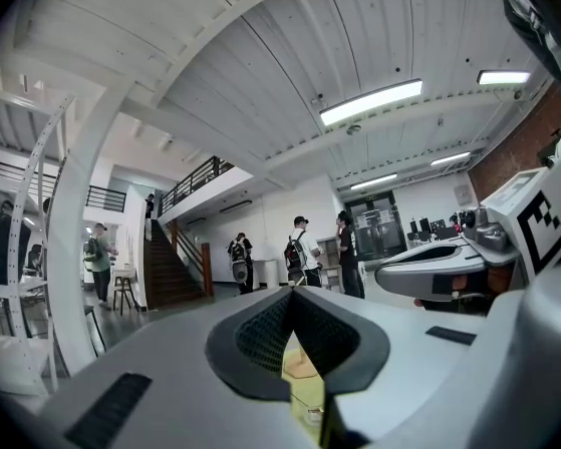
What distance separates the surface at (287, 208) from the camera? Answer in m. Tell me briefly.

Depth: 3.9 m.

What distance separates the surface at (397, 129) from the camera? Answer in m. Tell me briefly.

Depth: 2.0 m.

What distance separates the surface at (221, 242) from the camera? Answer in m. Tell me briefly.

Depth: 5.0 m.

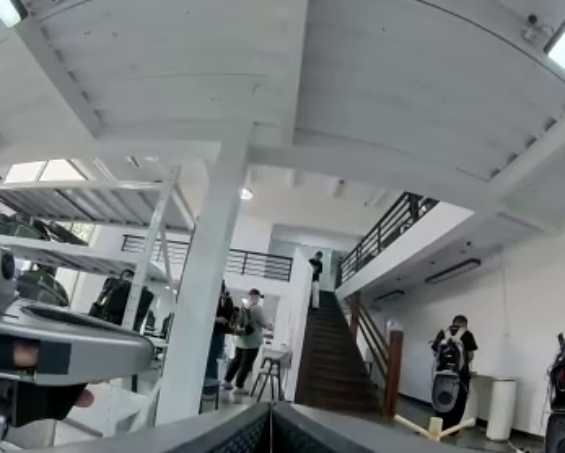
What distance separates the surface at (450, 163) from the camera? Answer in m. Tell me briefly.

Depth: 2.1 m.

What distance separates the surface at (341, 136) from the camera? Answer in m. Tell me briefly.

Depth: 2.1 m.

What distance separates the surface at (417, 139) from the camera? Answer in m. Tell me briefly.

Depth: 2.0 m.

